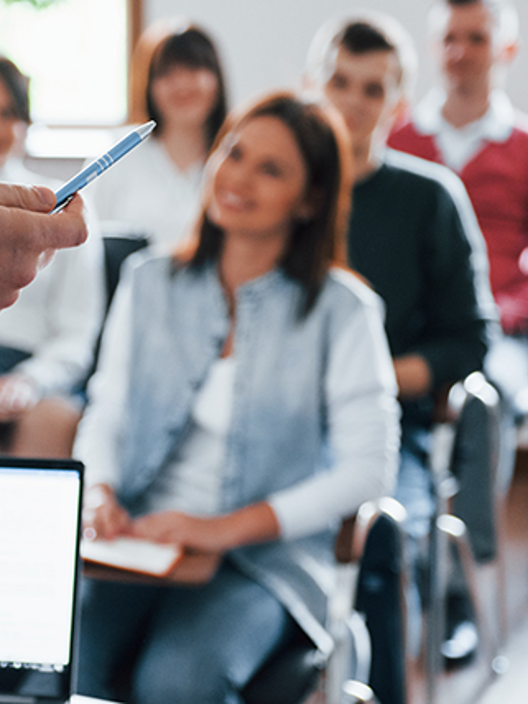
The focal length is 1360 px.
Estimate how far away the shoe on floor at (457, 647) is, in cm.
341.2
